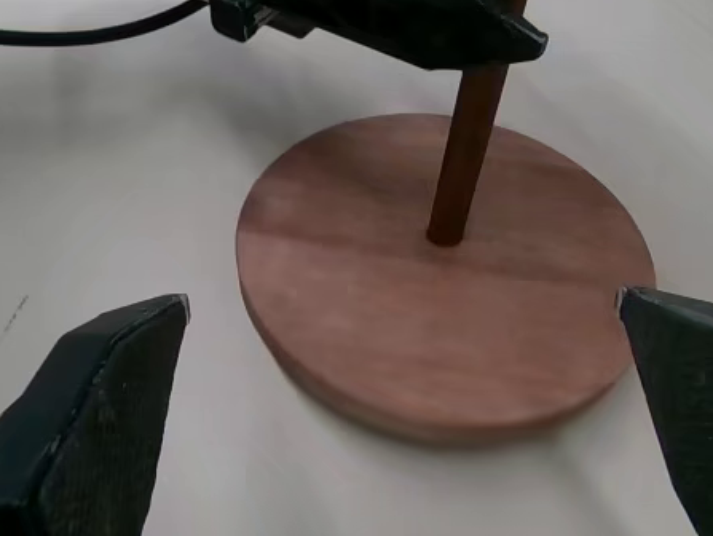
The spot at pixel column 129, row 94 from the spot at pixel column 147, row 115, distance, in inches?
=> 0.6 inches
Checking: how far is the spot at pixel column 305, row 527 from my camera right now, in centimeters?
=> 17.2 centimeters
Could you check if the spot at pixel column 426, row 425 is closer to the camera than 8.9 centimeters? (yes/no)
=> no
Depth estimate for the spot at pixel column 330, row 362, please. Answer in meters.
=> 0.193 meters
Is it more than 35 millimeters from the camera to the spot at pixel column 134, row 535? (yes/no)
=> yes
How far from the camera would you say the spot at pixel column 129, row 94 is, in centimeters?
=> 27.3 centimeters
